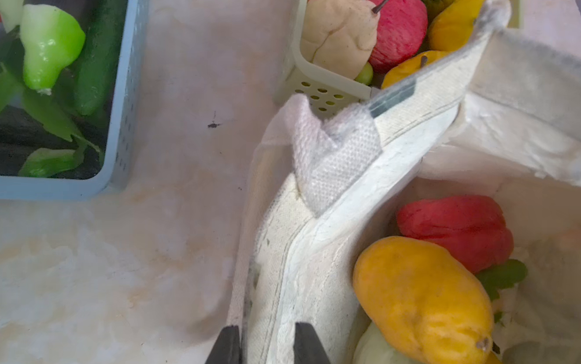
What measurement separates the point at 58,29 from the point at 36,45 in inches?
0.54

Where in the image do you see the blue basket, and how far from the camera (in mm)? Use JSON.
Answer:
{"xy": [125, 60], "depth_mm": 164}

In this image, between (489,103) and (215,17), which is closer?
(489,103)

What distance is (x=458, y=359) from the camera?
0.489 ft

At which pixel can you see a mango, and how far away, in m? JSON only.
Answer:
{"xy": [423, 304], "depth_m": 0.154}

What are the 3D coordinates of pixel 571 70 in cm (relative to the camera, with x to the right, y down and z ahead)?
(8.5, -3.2, 9.7)

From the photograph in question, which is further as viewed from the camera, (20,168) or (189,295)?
(189,295)

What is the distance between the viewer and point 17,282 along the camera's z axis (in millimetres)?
197

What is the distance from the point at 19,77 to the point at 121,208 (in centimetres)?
10.9

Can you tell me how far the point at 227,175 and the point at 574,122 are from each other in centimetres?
21.6

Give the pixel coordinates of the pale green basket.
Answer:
(332,95)

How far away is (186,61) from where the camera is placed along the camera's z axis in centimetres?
26.2

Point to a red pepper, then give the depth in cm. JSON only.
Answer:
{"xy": [455, 230], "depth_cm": 18.5}

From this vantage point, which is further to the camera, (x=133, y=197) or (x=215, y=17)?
(x=215, y=17)

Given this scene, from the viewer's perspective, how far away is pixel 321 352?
75 mm

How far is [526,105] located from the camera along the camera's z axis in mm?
111

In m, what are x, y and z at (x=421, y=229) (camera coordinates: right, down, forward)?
(0.077, 0.027, 0.187)

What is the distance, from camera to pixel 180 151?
0.817ft

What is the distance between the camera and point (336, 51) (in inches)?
9.37

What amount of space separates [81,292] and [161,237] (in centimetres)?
6.7

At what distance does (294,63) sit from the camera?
209mm
